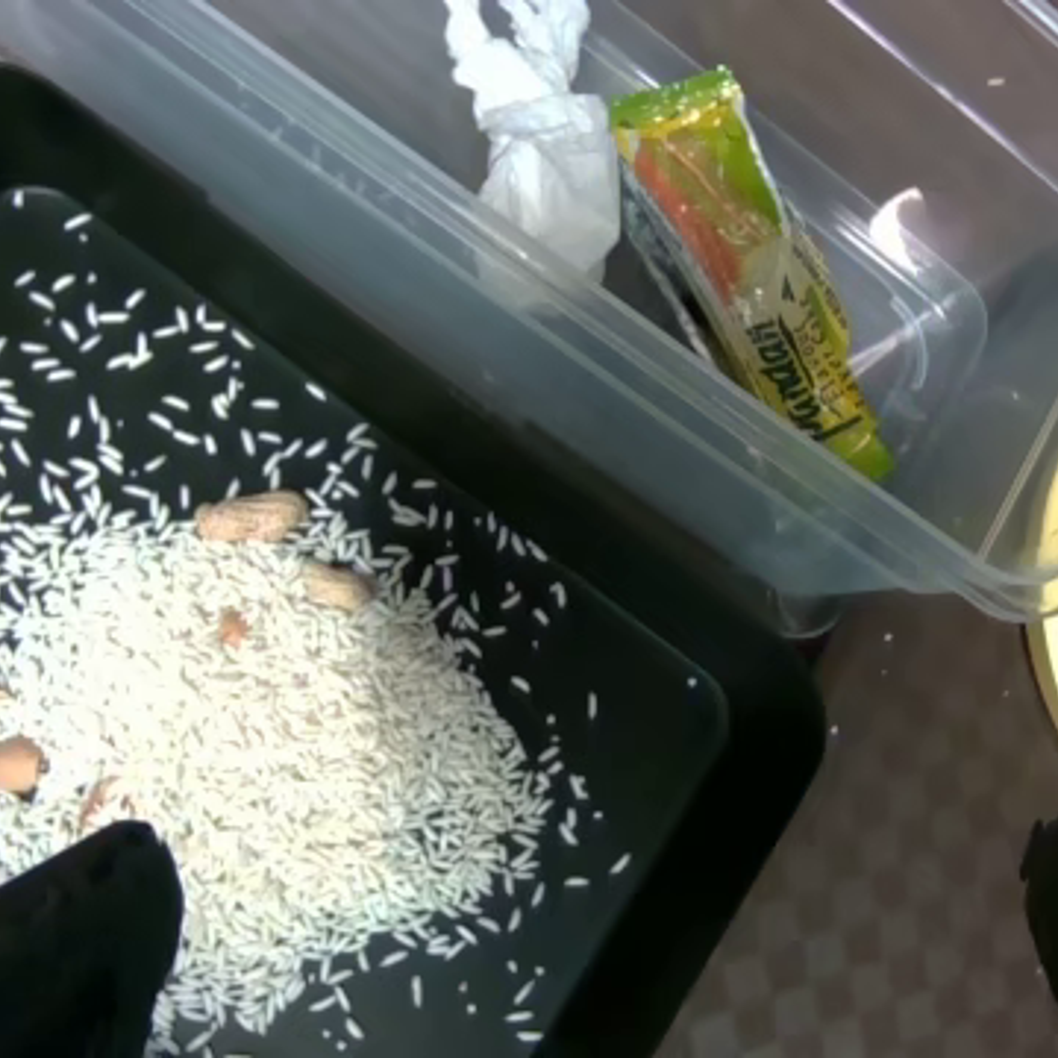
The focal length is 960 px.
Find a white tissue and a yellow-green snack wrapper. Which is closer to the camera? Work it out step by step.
White tissue: at (551, 186), depth ≈ 25.1 cm
Yellow-green snack wrapper: at (727, 236), depth ≈ 27.7 cm
Compare the depths: 25.1 < 27.7
Closer: white tissue
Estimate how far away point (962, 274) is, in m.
0.31
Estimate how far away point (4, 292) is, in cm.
24.3
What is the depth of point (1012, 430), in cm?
25.3
